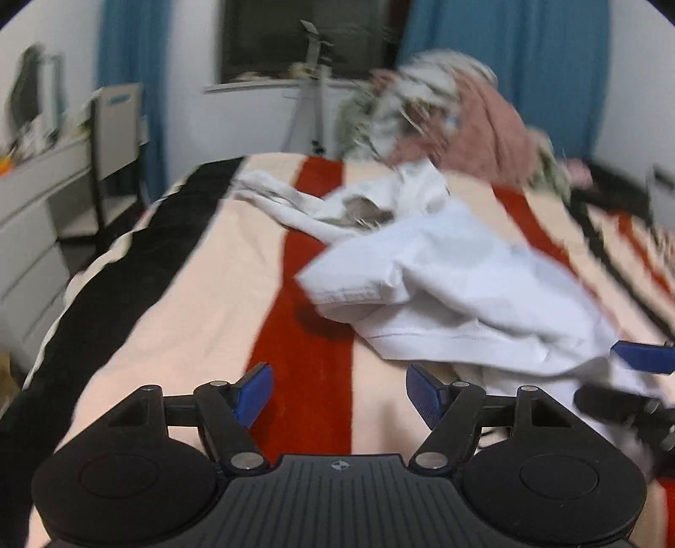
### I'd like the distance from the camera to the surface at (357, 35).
51.0 inches.

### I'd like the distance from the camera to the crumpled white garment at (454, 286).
7.9 inches.

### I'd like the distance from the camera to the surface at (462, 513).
1.7 inches.

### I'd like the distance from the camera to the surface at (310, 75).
45.0 inches.

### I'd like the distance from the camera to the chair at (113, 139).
33.6 inches.

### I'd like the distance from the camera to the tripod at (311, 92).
48.4 inches.

